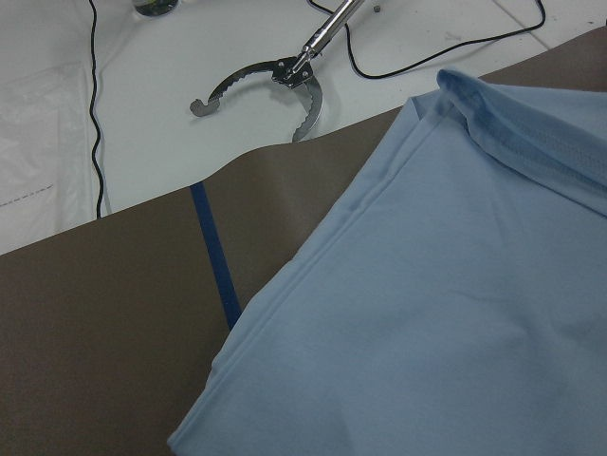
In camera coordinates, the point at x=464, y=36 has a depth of 21 inches.
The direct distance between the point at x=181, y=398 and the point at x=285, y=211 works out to 5 inches.
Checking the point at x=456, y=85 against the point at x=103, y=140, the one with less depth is the point at x=456, y=85.
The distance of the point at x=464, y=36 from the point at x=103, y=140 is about 18 inches.
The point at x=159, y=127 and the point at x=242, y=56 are 6 inches apart.
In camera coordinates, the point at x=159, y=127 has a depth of 21 inches.
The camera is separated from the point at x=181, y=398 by 10 inches.
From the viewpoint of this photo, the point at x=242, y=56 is 23 inches away.
